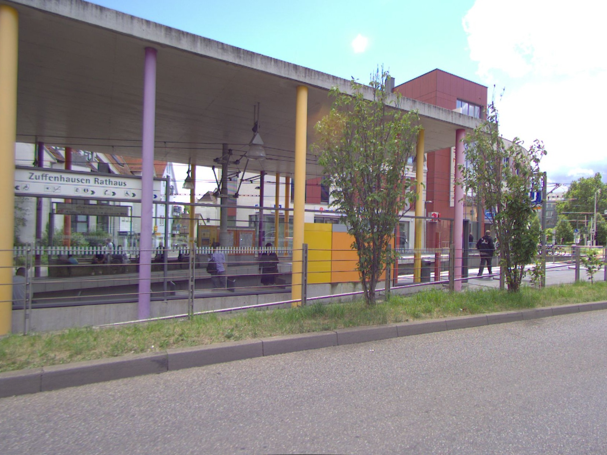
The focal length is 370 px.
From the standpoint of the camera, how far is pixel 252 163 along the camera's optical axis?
20225mm

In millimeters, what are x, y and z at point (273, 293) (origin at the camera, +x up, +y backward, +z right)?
(-1601, -9377, -744)

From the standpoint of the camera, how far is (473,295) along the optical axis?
7315mm

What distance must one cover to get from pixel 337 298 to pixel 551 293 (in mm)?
5062

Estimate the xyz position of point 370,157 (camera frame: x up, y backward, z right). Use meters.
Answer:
(1.10, -6.03, 1.08)

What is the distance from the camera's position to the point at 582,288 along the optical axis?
387 inches

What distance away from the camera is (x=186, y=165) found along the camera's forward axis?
739 inches

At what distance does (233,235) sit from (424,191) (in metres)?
21.1

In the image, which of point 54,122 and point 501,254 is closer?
point 501,254

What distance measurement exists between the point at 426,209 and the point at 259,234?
19266 mm

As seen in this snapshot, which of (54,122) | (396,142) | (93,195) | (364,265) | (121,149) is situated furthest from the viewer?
(121,149)

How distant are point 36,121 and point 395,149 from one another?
14135 millimetres

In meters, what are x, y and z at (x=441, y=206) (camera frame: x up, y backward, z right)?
(1.87, -35.08, 13.06)

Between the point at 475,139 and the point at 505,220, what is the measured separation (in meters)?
1.97

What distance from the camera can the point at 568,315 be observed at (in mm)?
6964

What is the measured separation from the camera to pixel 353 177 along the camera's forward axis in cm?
680

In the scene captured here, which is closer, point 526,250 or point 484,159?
point 526,250

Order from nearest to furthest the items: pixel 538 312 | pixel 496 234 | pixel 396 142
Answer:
pixel 396 142 < pixel 538 312 < pixel 496 234

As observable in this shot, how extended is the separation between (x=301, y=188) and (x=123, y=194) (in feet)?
13.0

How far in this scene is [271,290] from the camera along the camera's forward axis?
369 inches

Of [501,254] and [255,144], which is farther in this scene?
[255,144]

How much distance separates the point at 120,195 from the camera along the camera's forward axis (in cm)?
782

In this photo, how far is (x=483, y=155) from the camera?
8.55 meters
